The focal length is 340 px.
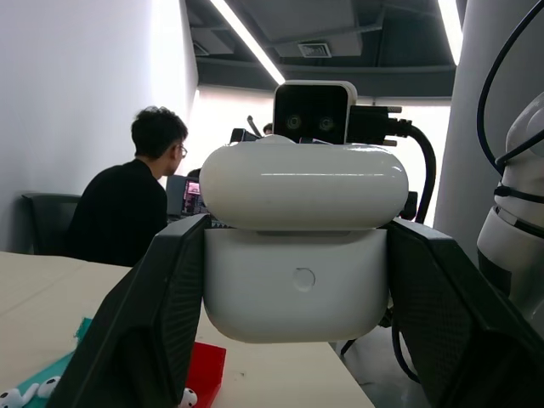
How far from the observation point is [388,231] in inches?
3.61

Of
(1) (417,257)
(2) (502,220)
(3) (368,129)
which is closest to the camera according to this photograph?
(1) (417,257)

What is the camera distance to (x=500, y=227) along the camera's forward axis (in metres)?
0.293

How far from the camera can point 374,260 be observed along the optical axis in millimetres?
88

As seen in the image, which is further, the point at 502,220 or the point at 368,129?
the point at 502,220

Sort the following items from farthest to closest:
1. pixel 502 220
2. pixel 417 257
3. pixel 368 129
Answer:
pixel 502 220 > pixel 368 129 > pixel 417 257

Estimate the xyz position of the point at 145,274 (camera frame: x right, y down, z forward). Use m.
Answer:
(-0.025, 0.014, 0.066)

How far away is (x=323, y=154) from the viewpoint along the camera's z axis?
8.1 centimetres

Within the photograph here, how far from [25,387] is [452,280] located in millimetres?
359

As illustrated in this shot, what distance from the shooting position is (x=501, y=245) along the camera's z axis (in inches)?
11.49

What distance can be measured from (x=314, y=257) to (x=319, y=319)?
16 millimetres

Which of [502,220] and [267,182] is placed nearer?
[267,182]

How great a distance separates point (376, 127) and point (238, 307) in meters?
0.146

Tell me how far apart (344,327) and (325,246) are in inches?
0.84

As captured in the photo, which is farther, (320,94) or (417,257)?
(320,94)

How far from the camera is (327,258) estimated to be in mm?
86

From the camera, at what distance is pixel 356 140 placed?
19.7 cm

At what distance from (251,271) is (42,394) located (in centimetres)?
28.3

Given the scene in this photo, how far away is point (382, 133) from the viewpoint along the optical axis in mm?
195

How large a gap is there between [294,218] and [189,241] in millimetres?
25

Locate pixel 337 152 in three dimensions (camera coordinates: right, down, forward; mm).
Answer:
(16, -13, 81)

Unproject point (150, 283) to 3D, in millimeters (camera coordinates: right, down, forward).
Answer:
(-23, 15, 64)

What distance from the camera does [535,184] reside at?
267 millimetres
